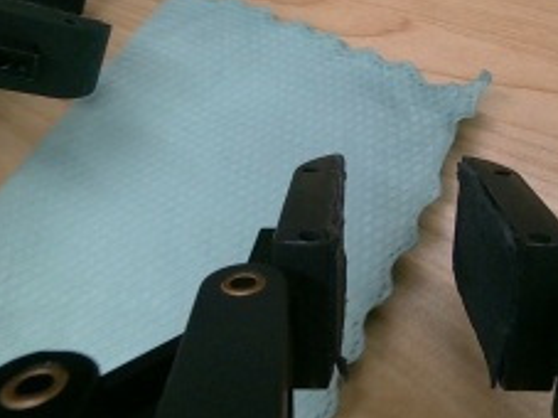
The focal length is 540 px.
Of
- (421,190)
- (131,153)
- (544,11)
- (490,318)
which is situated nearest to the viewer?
(490,318)

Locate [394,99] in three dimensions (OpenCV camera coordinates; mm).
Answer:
(33, -31, 149)

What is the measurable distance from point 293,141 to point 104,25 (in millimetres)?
65

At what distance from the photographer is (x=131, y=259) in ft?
0.514

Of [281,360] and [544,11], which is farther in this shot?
[544,11]

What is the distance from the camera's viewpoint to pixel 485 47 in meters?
0.151

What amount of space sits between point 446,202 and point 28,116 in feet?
0.487

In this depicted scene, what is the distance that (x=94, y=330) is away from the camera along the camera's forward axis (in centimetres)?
15.0

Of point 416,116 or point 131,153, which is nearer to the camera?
point 416,116

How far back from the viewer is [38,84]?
0.165 meters

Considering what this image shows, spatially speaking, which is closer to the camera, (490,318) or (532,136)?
(490,318)

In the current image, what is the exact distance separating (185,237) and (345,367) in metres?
0.059

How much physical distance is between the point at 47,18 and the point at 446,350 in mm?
138

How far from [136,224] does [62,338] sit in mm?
35

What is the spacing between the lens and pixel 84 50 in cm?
16.2

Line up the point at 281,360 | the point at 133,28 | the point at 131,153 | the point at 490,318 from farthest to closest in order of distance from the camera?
the point at 133,28 > the point at 131,153 > the point at 490,318 > the point at 281,360

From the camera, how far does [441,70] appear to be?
152 millimetres

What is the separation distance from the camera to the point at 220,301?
0.069 m

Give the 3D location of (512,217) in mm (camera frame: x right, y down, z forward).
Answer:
(34, 1, 75)

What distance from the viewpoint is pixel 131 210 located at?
0.164m

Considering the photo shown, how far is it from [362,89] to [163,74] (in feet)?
0.233

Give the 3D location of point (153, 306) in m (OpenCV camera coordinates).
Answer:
(-0.032, 0.025, 0.146)

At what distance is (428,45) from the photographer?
15.8 cm
